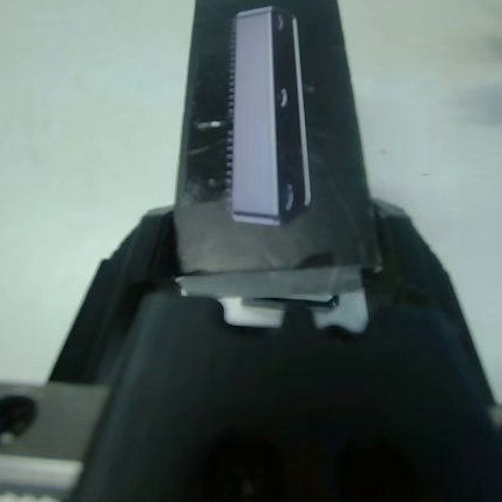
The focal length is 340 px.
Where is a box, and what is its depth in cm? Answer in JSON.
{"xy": [274, 210], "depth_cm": 9.4}
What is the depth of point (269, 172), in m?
0.098
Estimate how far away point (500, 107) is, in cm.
27.1
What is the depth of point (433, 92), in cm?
27.3
